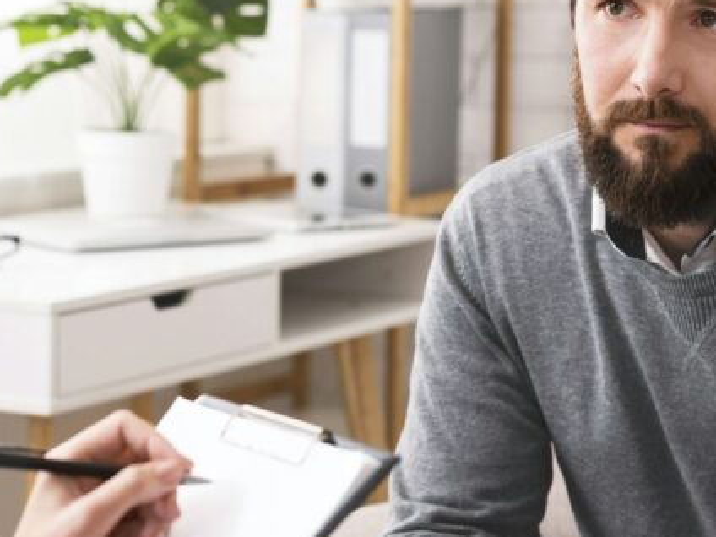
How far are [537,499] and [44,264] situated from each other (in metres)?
1.10

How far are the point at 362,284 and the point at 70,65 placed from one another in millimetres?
657

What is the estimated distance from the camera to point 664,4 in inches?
63.3

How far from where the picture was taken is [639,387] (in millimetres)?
1658

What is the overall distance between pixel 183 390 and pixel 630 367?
177 cm

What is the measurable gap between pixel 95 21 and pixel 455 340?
126 centimetres

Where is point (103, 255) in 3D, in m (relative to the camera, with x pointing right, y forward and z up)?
(-0.35, 2.75, 0.02)

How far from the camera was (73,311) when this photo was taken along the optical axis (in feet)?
7.78

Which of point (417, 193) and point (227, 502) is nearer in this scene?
point (227, 502)

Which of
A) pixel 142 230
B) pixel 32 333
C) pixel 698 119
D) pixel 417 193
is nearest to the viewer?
pixel 698 119

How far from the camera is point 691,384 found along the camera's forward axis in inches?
63.6

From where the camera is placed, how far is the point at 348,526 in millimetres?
2032

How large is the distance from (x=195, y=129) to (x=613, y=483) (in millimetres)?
1860

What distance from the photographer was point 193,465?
1.24m

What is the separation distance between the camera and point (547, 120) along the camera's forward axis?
11.8ft

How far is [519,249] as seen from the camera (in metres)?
1.70

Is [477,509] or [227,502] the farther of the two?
[477,509]

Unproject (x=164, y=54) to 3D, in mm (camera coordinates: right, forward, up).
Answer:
(-277, 2894, 306)

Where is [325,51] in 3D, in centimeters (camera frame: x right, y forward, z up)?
(-5, 330, 35)

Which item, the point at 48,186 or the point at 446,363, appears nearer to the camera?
the point at 446,363

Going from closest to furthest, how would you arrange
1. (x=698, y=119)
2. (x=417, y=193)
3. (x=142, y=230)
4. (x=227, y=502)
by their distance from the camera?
(x=227, y=502) < (x=698, y=119) < (x=142, y=230) < (x=417, y=193)

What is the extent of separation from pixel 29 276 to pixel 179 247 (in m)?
0.37

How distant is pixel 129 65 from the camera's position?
3.46 meters
